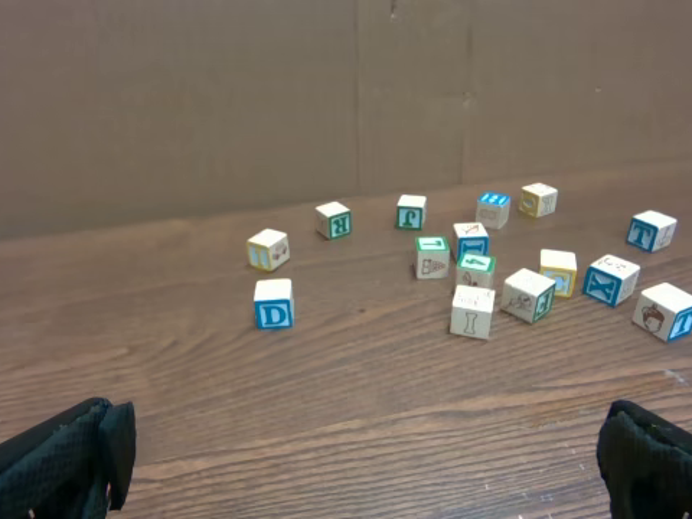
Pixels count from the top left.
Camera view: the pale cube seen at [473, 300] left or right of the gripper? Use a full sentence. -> Relative to the gripper, the pale cube seen at [473, 300] is on the right.
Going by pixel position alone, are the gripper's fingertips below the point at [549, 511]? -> No.
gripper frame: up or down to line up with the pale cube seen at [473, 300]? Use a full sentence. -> To aim directly at the pale cube seen at [473, 300], the end effector must shift, in its own frame, down.
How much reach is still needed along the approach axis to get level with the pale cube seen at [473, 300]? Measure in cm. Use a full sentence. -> Along the gripper's pointing direction, the pale cube seen at [473, 300] lies ahead of the fingertips by 25 cm.
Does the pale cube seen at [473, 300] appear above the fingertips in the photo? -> Yes.
